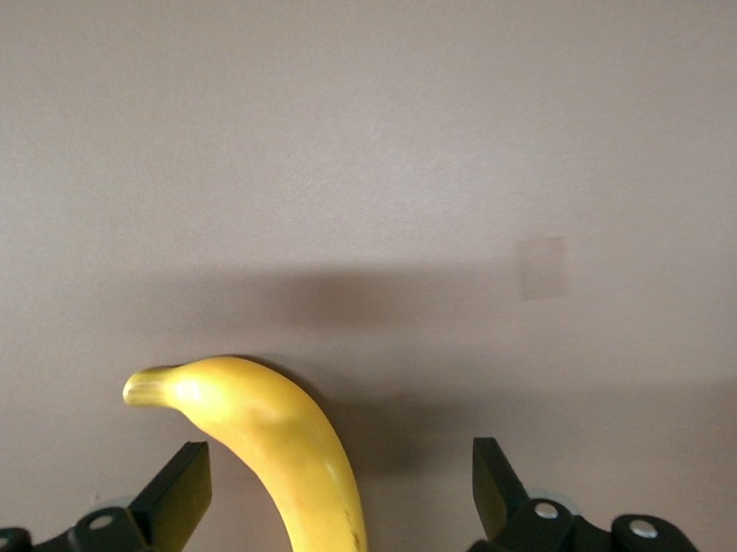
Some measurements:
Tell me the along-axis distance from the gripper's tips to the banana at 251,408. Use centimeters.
2.8 centimeters.
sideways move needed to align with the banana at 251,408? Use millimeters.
Left 42 millimeters.
